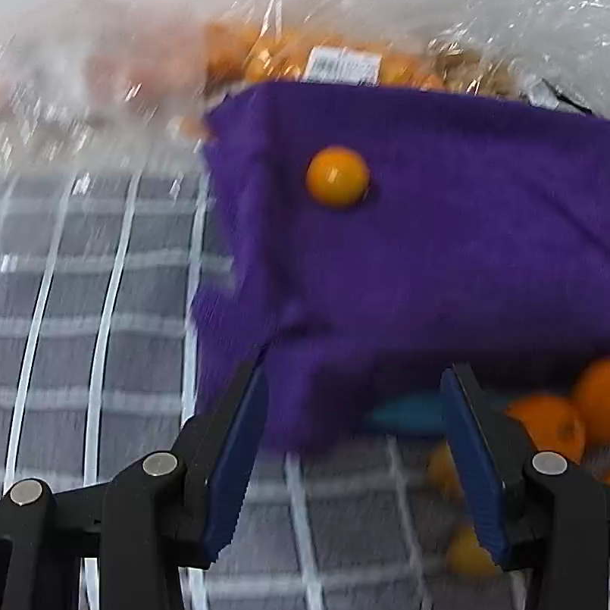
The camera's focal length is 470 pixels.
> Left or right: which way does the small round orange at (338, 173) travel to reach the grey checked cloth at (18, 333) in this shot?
left
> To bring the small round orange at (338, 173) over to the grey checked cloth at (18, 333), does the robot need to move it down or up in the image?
down
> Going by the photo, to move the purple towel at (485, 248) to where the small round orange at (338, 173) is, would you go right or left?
left
